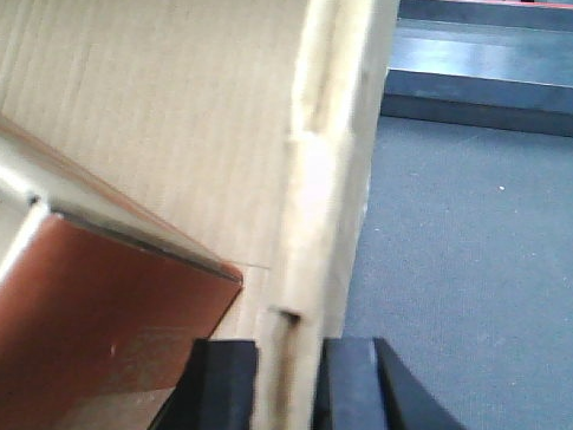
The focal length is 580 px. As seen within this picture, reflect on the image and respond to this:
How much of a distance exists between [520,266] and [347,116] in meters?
0.626

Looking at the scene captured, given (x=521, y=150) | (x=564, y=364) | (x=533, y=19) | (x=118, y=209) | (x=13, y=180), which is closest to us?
(x=13, y=180)

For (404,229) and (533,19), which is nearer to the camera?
(404,229)

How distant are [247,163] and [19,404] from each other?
0.161m

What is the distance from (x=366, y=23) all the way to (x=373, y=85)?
0.71 inches

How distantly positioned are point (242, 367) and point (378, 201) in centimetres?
66.0

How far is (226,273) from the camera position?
219 mm

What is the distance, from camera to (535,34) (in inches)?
41.67

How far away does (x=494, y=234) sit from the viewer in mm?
697

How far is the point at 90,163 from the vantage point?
283 millimetres

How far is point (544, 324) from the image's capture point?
60.2cm

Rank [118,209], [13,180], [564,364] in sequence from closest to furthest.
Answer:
[13,180], [118,209], [564,364]

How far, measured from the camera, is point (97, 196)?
0.453 feet

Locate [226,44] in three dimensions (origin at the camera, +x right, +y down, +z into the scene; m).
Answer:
(-0.029, -0.083, 0.283)

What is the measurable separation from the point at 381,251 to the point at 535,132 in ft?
1.102

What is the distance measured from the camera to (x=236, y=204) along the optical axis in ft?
0.851

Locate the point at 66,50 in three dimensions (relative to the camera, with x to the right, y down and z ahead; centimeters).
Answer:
(-11.2, -8.4, 29.9)

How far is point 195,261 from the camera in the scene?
0.589 feet

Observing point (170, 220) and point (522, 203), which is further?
point (522, 203)

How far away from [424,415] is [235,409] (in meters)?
0.028

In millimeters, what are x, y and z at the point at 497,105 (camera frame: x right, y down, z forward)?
(298, -154, 825)

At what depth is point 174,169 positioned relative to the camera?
10.78 inches
